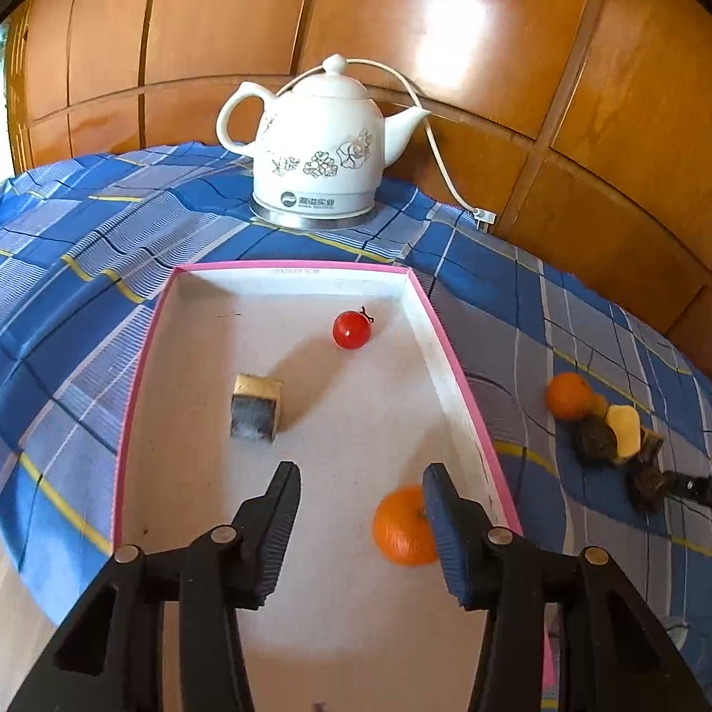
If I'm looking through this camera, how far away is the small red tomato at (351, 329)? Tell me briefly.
215 mm or so.
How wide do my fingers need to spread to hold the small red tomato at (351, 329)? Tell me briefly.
Looks like 28 mm.
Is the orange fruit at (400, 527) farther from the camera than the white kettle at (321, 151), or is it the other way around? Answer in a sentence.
I'd go with the white kettle.
